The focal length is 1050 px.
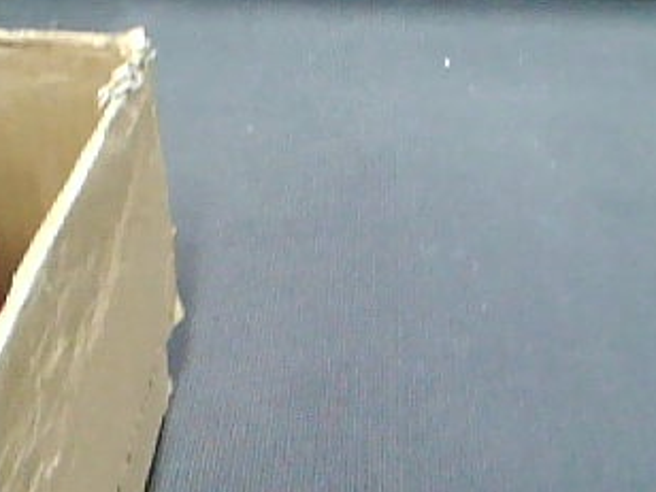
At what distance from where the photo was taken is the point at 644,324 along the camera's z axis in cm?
58.2

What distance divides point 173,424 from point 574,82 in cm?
43.6

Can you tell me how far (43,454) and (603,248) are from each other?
432 millimetres

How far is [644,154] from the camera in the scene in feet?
2.352

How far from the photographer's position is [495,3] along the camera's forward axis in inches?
35.69

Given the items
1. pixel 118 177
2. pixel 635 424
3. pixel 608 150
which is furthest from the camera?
pixel 608 150

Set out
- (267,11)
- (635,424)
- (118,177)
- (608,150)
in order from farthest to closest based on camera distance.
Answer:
(267,11) > (608,150) > (635,424) > (118,177)

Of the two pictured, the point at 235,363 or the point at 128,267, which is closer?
the point at 128,267

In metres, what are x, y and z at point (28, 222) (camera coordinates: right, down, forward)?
(-0.118, -0.009, 0.415)

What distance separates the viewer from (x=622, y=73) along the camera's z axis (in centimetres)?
80.7

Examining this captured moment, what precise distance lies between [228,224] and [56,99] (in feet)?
0.868

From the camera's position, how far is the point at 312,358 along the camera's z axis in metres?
0.560

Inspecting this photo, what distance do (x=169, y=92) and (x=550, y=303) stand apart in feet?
1.113

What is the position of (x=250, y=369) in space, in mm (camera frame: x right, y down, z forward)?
(-40, 64, 553)

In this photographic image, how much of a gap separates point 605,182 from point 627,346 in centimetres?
15.6

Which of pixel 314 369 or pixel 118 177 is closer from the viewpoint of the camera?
pixel 118 177

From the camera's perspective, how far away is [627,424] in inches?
20.67

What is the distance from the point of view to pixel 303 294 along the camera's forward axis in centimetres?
60.1

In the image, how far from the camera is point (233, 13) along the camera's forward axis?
891 millimetres

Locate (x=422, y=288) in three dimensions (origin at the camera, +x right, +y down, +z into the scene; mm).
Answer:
(55, 24, 606)

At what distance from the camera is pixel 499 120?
0.751m

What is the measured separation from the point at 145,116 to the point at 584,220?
0.349 m

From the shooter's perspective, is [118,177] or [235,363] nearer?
[118,177]
